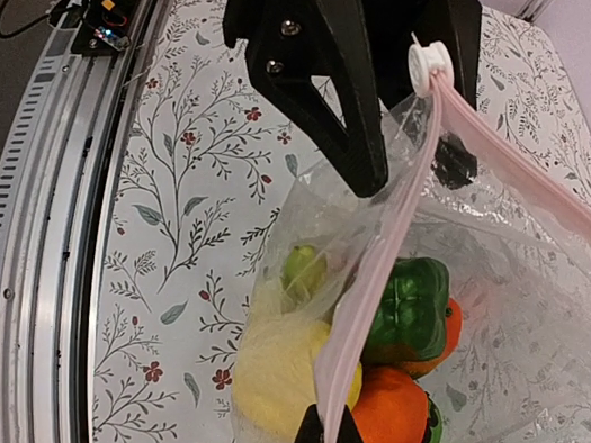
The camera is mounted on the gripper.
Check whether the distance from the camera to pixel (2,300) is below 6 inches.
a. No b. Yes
a
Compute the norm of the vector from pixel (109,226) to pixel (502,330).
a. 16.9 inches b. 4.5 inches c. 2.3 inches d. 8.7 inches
a
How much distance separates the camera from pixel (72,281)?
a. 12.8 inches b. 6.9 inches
a
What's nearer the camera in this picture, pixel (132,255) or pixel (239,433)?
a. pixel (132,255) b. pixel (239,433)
b
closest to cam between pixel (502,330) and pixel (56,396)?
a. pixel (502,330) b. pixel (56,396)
b
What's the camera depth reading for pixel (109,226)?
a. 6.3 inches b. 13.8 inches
b
